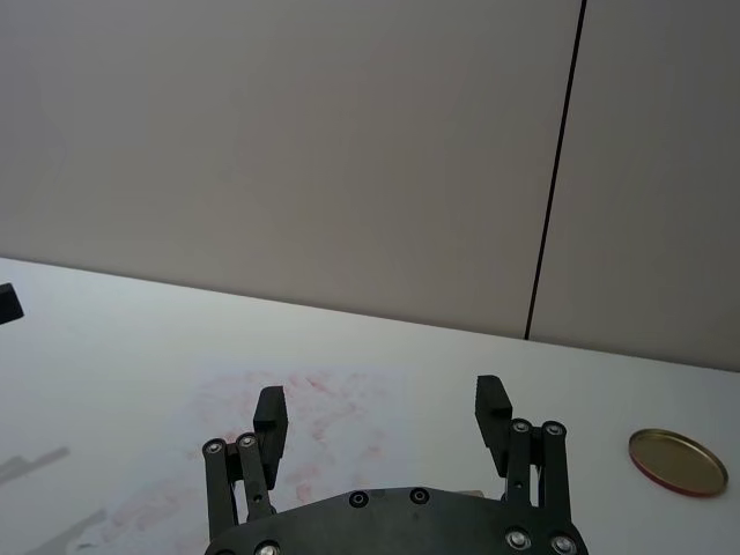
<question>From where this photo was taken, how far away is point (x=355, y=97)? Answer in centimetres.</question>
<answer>~46.3 cm</answer>
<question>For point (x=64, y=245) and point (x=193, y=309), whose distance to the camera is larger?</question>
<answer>point (x=64, y=245)</answer>
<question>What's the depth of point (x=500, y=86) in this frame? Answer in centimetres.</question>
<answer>~42.4 cm</answer>
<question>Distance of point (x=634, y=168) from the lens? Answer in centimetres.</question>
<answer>~41.9 cm</answer>
